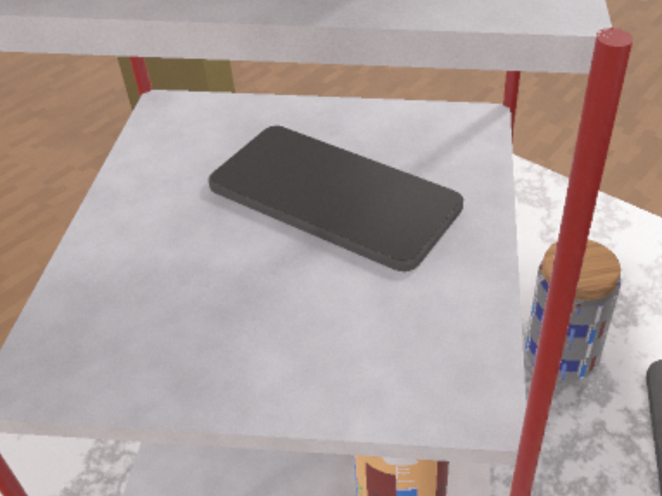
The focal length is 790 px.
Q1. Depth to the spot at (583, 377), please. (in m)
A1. About 0.867 m

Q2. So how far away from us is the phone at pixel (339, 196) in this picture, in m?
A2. About 0.464 m

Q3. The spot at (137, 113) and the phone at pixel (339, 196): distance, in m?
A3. About 0.174 m

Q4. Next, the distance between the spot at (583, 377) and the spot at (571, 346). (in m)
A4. About 0.064 m

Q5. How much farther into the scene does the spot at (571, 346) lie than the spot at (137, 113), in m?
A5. About 0.274 m

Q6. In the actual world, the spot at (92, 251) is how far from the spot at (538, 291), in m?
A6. About 0.507 m

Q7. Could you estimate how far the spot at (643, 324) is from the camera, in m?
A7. About 0.923 m

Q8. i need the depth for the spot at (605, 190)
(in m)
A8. About 2.499 m

